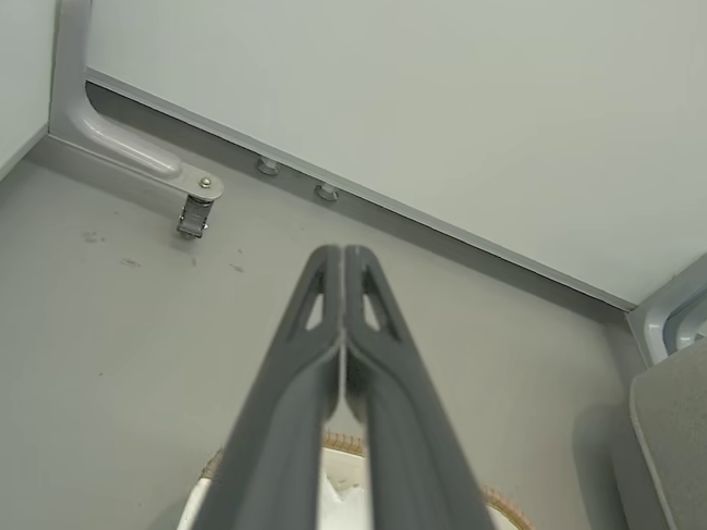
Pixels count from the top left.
From the lens, pixel (84,134) is about 568 mm away.
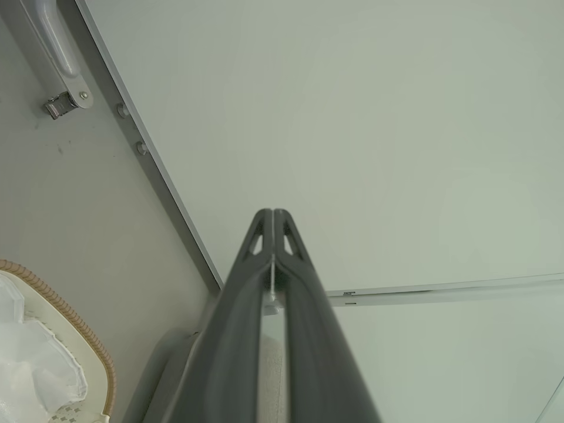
From the lens, pixel (525,19) is about 441 mm away.
